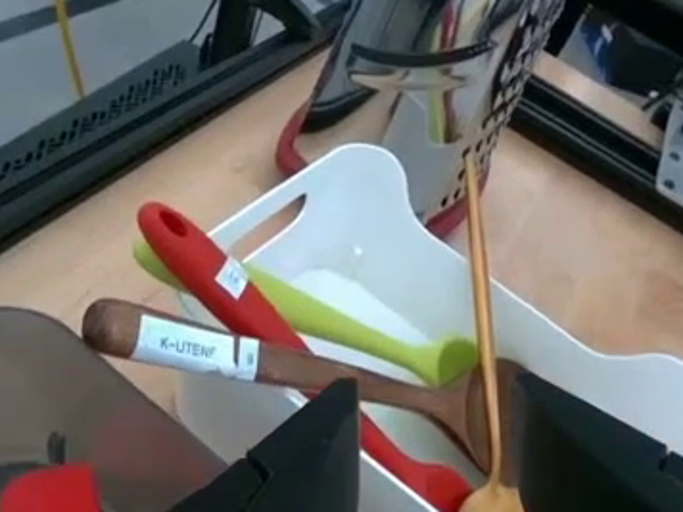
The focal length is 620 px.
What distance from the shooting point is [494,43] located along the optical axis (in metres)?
0.29

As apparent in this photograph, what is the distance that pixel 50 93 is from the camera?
1629mm

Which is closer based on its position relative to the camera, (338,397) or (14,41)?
(338,397)

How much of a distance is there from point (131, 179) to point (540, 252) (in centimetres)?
26.0

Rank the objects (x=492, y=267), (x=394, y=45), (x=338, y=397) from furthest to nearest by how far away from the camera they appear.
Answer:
1. (x=492, y=267)
2. (x=394, y=45)
3. (x=338, y=397)

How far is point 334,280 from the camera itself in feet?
1.06

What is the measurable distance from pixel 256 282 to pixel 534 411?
13.6 centimetres

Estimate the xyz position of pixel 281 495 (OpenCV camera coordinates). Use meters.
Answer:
(-0.006, 0.025, 0.064)

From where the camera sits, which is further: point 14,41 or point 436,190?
point 14,41

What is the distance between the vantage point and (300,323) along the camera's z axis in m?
0.22

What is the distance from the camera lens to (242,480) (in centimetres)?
6.8

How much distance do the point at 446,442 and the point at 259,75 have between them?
276 mm

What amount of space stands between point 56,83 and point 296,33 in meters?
1.42

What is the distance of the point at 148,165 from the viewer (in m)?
0.35

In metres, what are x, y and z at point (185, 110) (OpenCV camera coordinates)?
(-0.090, -0.084, 0.368)

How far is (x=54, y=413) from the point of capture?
215 mm

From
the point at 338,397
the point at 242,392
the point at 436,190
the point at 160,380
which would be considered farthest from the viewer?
the point at 436,190

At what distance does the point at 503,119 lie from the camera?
34.4 centimetres

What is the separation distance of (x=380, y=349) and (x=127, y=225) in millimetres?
151

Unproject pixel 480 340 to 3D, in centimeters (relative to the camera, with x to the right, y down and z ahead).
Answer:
(6.2, 3.8, 27.3)

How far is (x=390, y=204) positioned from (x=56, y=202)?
0.16 m

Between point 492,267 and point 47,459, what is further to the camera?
point 492,267

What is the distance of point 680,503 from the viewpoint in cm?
5.9
